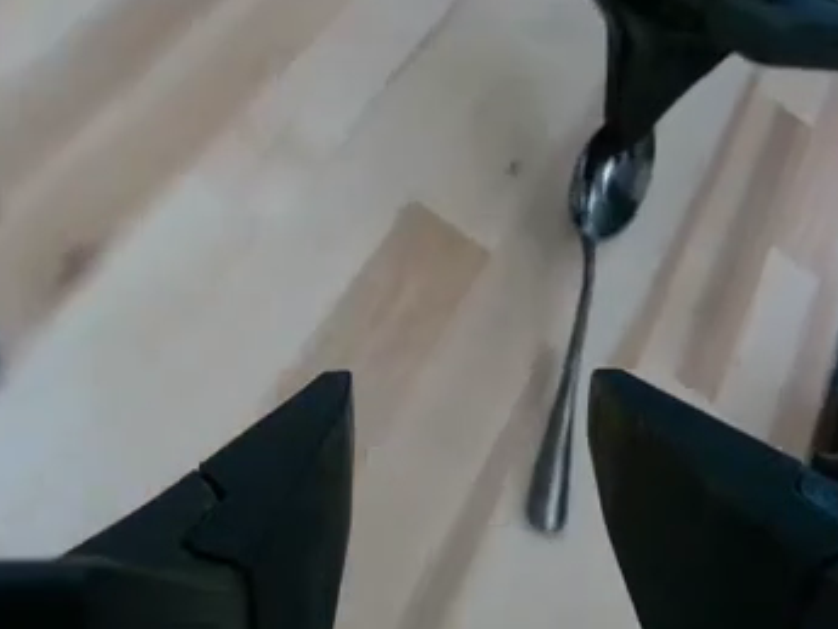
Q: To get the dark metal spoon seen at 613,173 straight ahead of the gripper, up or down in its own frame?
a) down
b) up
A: a
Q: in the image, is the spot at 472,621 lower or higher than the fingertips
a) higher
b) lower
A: b
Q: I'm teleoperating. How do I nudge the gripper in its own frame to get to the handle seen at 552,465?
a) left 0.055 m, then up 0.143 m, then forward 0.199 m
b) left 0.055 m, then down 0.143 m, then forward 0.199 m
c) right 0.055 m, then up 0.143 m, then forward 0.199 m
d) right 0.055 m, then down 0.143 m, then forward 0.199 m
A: d
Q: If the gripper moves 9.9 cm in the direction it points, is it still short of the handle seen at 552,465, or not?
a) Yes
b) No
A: a
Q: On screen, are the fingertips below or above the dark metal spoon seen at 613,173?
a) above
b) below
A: b
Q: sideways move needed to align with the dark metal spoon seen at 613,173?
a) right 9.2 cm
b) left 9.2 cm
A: a
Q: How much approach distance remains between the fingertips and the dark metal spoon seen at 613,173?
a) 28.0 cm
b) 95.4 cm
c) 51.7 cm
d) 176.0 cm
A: a
